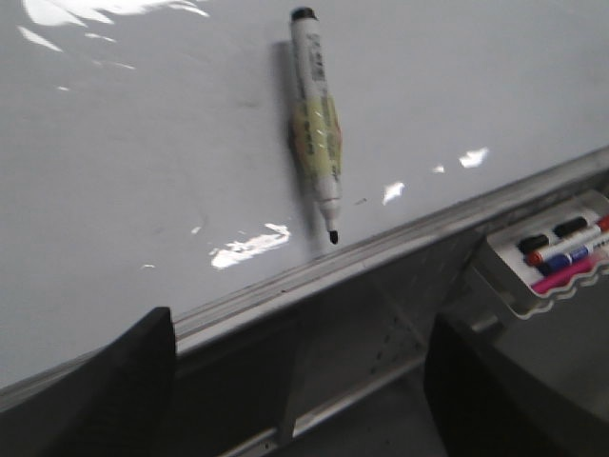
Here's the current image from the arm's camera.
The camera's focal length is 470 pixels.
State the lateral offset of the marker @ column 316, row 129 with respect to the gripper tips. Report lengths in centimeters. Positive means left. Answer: -0.9
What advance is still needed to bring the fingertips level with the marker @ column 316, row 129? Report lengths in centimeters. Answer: 15.8
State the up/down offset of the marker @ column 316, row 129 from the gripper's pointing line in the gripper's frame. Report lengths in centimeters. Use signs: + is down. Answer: -2.3
